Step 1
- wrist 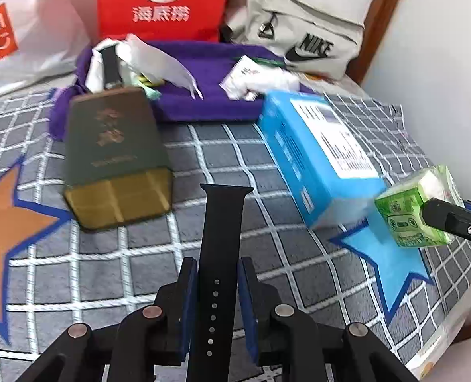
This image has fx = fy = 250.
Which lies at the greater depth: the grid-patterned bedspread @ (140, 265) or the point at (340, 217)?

Given the grid-patterned bedspread @ (140, 265) and the point at (340, 217), the farther one from the lens is the point at (340, 217).

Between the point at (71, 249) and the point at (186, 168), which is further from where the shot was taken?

Measured from the camera, the farther of the point at (186, 168) and the point at (71, 249) is the point at (186, 168).

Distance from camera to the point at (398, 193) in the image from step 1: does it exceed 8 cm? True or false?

true

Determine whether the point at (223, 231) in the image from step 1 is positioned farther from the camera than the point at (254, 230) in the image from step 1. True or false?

false

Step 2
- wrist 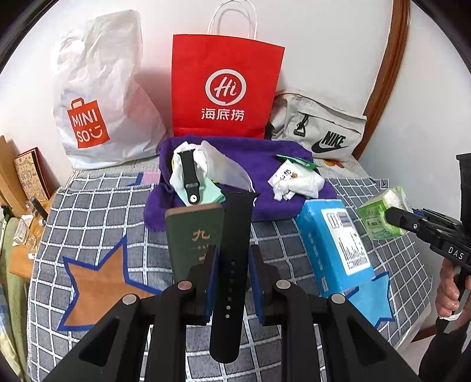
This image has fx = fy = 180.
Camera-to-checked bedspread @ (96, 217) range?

The checked bedspread @ (96, 217) lies at roughly 25.1 cm from the camera.

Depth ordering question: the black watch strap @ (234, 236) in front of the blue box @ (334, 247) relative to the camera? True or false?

true

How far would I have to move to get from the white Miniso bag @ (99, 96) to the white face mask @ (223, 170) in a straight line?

The white Miniso bag @ (99, 96) and the white face mask @ (223, 170) sit about 25.5 cm from each other.

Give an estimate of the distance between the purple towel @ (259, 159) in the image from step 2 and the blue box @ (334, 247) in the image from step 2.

Measured in 3D, the distance from the purple towel @ (259, 159) in the image from step 2 to the blue box @ (334, 247) in the image from step 2 is 26.9 cm.

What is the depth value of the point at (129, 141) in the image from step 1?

The camera sees the point at (129, 141) in the image from step 1 at a depth of 16.2 cm.

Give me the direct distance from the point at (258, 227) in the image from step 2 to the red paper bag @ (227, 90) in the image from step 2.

The vector from the point at (258, 227) in the image from step 2 to the red paper bag @ (227, 90) in the image from step 2 has a length of 28.2 cm.

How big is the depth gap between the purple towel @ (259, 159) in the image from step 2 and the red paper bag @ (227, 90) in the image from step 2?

Measured from the camera, the purple towel @ (259, 159) in the image from step 2 sits behind the red paper bag @ (227, 90) in the image from step 2 by 8.5 cm.

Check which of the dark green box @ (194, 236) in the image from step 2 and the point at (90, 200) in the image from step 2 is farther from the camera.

Comparing how far the dark green box @ (194, 236) in the image from step 2 and the point at (90, 200) in the image from step 2 are from the camera, the farther is the point at (90, 200) in the image from step 2.

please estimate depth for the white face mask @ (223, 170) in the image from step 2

The depth of the white face mask @ (223, 170) in the image from step 2 is 29.9 cm.

